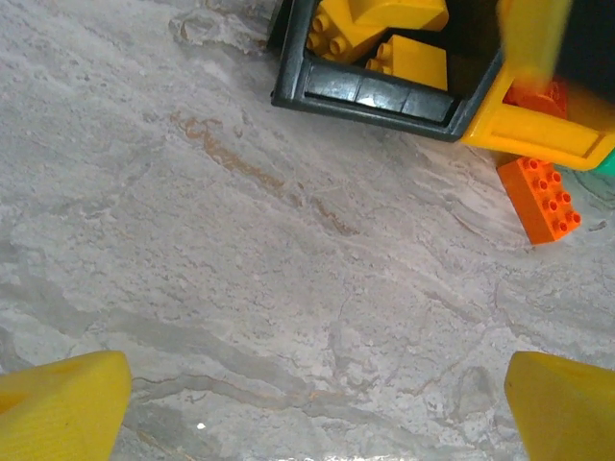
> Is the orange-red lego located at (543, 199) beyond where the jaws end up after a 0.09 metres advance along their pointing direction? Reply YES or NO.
YES
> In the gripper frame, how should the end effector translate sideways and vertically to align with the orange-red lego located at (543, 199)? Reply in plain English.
To line the gripper up with the orange-red lego located at (543, 199) in its own frame, it should move 0.159 metres right and 0.021 metres down.
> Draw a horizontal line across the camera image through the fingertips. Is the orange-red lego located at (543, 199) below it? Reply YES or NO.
NO.
